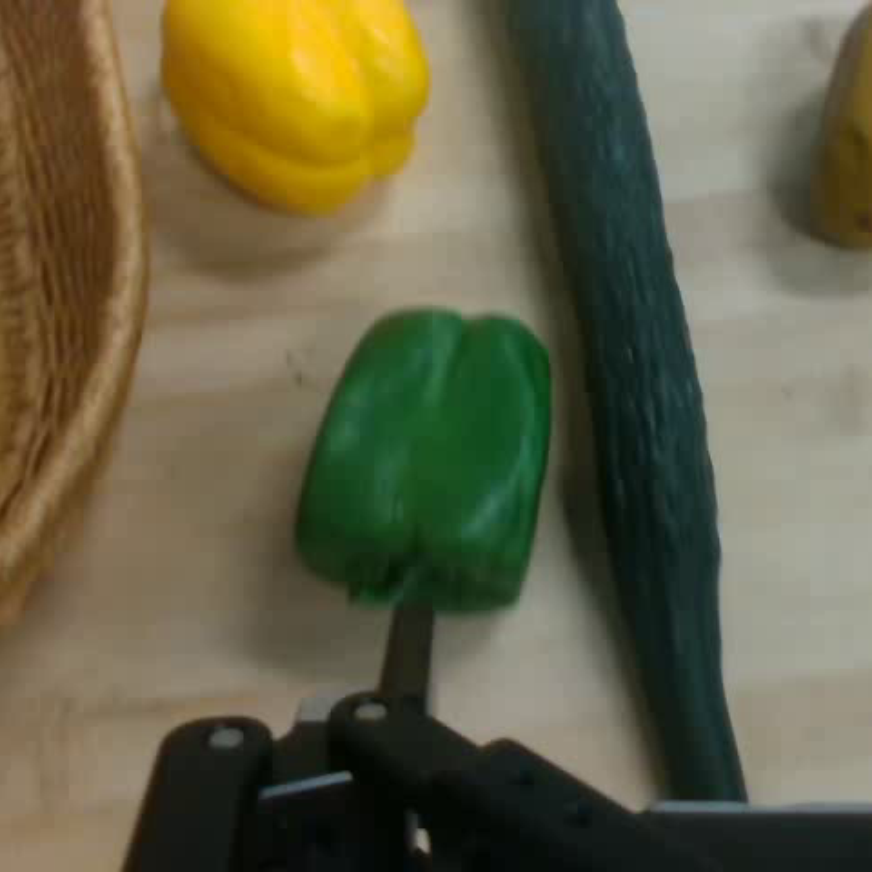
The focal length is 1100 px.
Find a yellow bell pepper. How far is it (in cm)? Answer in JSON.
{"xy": [298, 95], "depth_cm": 31.8}
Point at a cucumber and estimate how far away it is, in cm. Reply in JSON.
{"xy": [569, 44], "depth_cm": 36.3}
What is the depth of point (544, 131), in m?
0.363
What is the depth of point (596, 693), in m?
0.323
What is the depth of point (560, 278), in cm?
37.1
